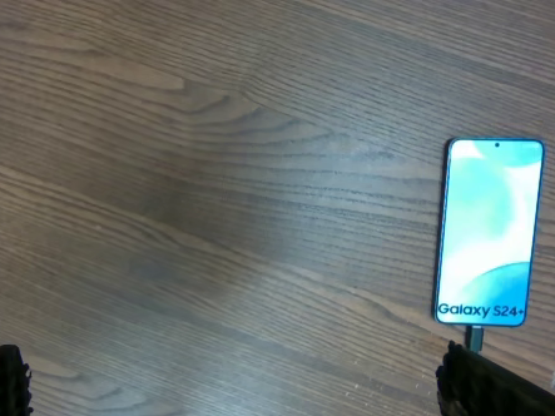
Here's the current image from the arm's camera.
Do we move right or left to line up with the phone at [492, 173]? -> right
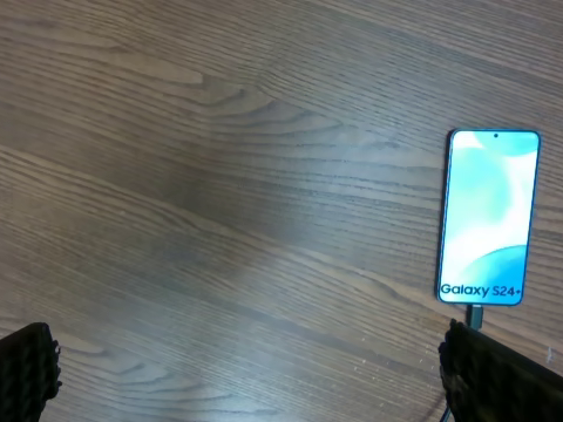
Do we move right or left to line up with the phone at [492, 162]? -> right
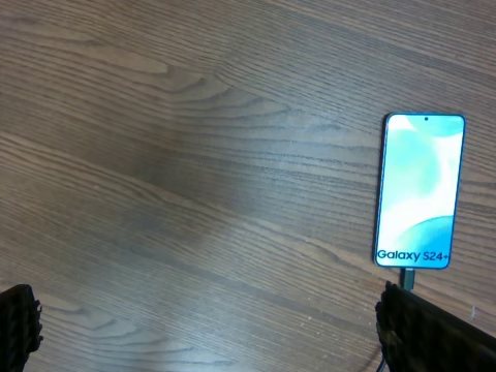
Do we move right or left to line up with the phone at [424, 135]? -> right
